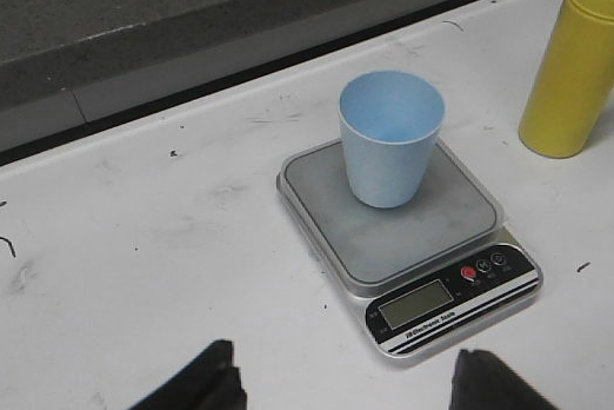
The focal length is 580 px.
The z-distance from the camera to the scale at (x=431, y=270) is 44 centimeters.
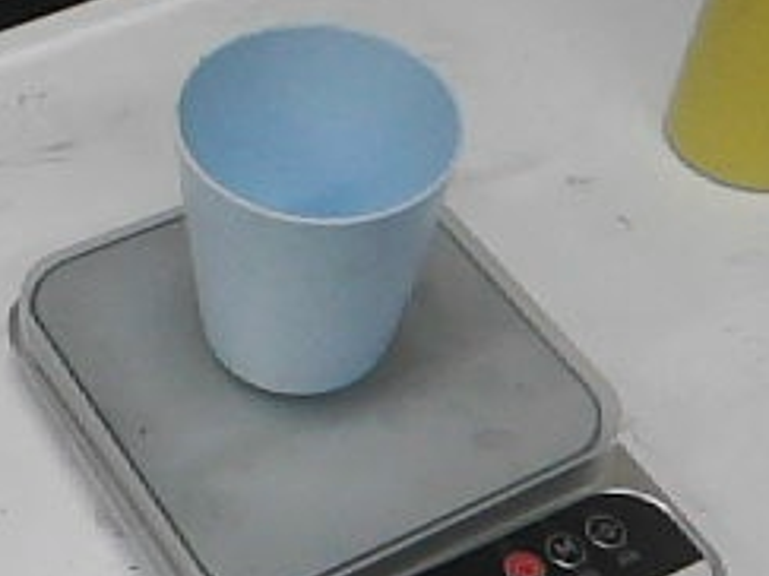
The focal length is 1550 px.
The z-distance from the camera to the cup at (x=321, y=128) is 44 centimeters.
